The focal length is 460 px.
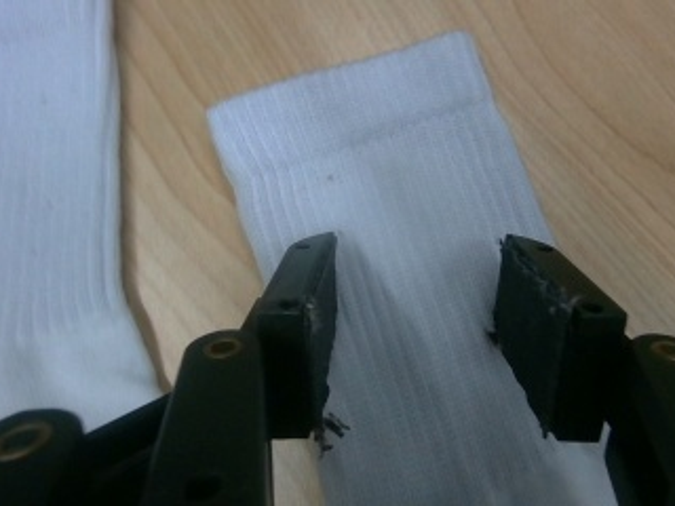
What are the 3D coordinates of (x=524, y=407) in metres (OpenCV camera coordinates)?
(0.042, 0.035, 0.099)

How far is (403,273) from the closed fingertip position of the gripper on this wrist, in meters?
0.002

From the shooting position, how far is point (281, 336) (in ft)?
0.232

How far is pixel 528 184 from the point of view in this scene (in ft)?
0.375

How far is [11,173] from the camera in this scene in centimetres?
12.1

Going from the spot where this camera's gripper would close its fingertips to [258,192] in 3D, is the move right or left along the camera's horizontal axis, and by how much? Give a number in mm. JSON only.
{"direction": "left", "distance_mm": 37}

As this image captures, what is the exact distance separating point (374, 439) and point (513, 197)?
68 millimetres

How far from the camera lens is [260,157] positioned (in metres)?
0.120

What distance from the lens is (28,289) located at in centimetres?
11.5

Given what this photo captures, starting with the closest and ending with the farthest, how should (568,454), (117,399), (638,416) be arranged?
1. (638,416)
2. (568,454)
3. (117,399)

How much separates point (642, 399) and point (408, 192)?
71 mm

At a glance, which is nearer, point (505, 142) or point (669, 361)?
point (669, 361)

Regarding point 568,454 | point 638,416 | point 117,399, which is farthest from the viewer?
point 117,399

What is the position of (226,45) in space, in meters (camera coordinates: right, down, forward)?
(-0.030, -0.057, 0.127)

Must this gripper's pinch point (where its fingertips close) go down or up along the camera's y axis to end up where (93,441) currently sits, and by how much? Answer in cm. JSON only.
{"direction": "down", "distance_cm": 1.8}

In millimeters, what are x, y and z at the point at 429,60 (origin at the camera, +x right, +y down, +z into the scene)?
(25, -52, 122)

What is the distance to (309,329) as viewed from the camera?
0.071 m

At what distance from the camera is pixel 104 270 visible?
4.54 inches

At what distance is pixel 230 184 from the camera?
0.119 metres

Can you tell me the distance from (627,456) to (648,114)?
0.316 ft

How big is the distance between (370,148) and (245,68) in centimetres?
4.1

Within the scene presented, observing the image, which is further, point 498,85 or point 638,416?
point 498,85

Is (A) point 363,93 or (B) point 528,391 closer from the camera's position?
(B) point 528,391

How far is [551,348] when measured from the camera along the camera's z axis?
0.231ft

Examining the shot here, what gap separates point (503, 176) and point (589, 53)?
1.75 inches

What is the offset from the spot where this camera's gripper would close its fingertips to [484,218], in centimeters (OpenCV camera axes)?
(1.9, -1.5, 0.2)

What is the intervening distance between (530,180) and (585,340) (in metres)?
0.060
